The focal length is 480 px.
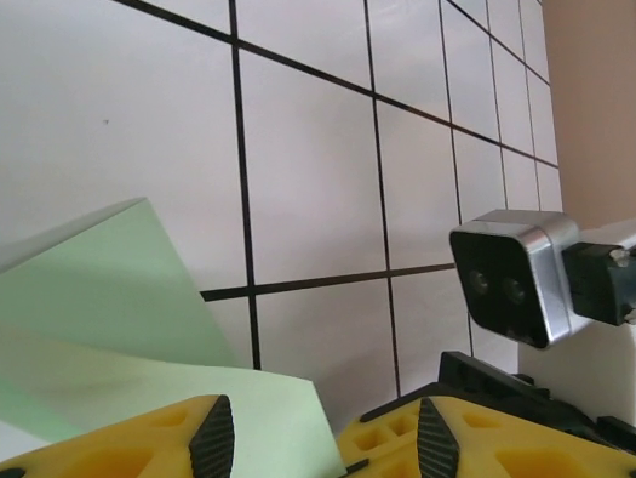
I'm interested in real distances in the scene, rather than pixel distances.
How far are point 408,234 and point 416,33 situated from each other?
13.7 cm

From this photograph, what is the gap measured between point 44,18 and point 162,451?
13.0 cm

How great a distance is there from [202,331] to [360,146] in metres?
0.134

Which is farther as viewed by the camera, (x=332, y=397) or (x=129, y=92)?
(x=332, y=397)

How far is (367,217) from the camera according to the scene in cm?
25.3

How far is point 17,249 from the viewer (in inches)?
4.99

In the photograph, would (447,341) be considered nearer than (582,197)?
Yes

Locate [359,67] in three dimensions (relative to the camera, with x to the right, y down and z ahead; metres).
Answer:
(0.022, -0.093, 0.260)

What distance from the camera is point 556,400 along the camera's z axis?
6.52 inches

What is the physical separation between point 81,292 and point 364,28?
8.20 inches

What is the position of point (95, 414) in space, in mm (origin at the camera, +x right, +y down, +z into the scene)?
(-64, 50, 135)

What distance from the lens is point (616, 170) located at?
1.947 feet

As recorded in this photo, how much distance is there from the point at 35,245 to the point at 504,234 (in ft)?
0.457

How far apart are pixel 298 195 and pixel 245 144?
0.035m

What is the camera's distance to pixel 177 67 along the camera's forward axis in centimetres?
17.1

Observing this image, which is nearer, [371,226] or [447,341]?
[371,226]

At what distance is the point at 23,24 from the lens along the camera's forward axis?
133 mm

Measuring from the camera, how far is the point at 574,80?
2.043ft

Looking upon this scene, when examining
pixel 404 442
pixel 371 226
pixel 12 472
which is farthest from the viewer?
pixel 371 226

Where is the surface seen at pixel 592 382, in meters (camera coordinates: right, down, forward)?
(0.094, 0.049, 0.162)

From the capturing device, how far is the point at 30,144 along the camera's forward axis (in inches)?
5.19

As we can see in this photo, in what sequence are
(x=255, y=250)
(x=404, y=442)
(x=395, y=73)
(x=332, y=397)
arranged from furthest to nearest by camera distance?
(x=395, y=73) > (x=332, y=397) > (x=255, y=250) > (x=404, y=442)

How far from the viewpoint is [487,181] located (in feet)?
1.277
